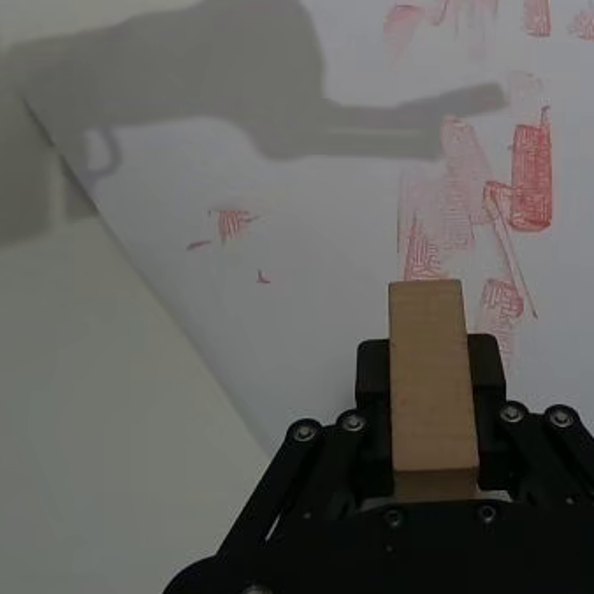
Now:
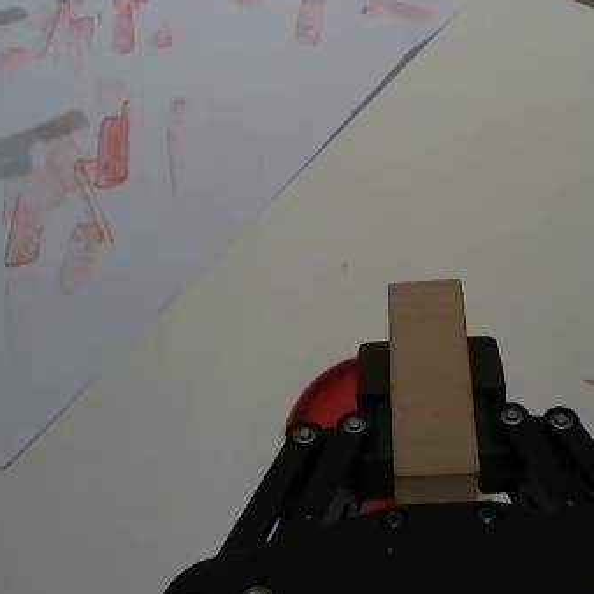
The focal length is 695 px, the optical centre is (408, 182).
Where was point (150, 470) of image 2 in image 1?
out of view
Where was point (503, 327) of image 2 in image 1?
out of view
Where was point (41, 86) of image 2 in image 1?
[438, 65]
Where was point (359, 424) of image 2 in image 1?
on the gripper
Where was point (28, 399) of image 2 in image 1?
hidden
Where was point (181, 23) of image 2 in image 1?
out of view
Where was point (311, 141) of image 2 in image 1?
out of view
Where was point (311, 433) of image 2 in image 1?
on the gripper
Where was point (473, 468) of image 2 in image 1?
on the gripper
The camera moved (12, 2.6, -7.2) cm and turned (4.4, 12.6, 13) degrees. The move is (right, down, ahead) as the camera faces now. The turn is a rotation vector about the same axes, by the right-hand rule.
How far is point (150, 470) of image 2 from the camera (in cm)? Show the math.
Match in image 1: out of view, so can't triangulate
Depth by eye ≈ 22.5 cm
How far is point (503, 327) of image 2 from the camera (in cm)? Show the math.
Match in image 1: out of view, so can't triangulate
Depth by eye ≈ 26.7 cm
